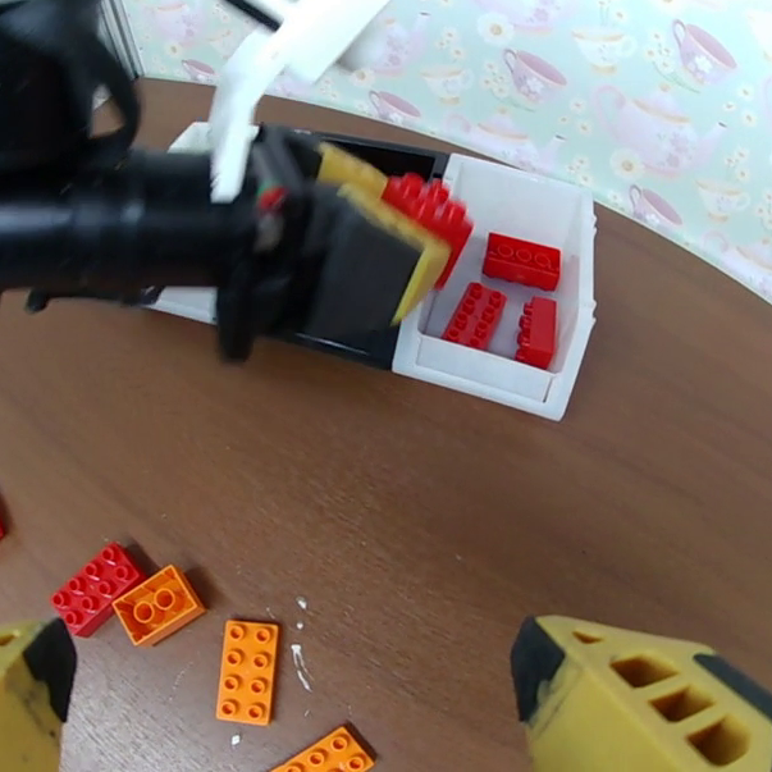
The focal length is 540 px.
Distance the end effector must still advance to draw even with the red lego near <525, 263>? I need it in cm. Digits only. 33.7
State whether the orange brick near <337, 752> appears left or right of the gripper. right
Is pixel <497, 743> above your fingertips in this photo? Nope.
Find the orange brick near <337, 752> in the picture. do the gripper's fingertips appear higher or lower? Higher.
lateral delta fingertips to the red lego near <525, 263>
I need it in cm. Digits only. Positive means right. 17.2
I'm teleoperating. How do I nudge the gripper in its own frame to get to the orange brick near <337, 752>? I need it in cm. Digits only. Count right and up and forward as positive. [1.5, -21.4, 7.1]
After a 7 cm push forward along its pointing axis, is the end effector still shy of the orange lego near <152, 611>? Yep.
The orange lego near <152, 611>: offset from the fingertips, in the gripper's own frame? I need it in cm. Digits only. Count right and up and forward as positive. [-9.8, -17.8, 14.9]
